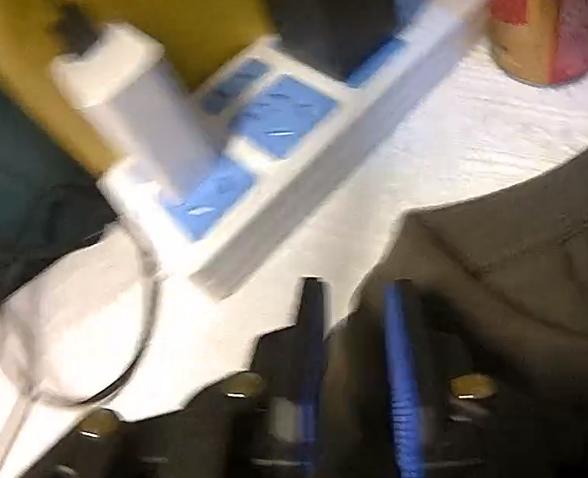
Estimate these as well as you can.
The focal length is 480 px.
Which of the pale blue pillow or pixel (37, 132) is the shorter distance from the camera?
I can't answer that: there isn't a pale blue pillow in the photo.

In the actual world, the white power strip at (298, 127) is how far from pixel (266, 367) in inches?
They're about 4.1 inches apart.

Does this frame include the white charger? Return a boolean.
True

